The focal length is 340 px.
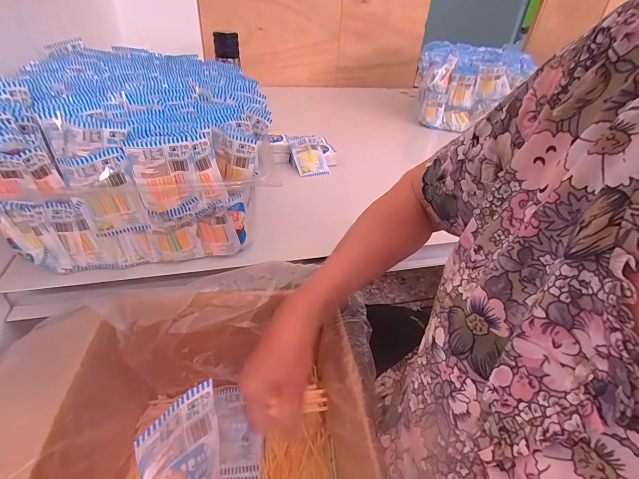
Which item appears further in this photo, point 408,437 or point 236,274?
point 236,274

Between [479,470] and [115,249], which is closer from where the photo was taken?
[479,470]

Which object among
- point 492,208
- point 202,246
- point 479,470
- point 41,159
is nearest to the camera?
point 479,470

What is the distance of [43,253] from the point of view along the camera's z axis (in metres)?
0.409

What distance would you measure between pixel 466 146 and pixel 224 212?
0.947ft

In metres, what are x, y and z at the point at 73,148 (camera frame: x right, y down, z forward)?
(-0.249, -0.093, 0.345)

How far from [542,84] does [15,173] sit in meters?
0.457

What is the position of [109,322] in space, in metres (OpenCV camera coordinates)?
(-0.226, 0.090, 0.366)

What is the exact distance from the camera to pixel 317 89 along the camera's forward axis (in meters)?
1.503

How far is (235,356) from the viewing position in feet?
1.460

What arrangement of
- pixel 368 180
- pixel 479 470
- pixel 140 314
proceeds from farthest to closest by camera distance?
pixel 368 180
pixel 140 314
pixel 479 470

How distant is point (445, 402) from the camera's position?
236 mm

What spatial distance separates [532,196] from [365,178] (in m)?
0.879

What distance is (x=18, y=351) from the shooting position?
14.26 inches

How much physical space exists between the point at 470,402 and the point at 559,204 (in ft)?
0.443

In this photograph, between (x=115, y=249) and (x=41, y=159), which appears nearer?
(x=41, y=159)

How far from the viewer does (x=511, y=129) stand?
262mm

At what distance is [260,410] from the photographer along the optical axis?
330mm

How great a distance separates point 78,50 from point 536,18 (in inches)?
73.30

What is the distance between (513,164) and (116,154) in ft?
1.243

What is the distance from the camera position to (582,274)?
0.170m

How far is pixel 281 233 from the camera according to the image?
102.8cm

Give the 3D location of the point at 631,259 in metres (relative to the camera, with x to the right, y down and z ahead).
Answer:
(0.136, 0.009, 0.148)
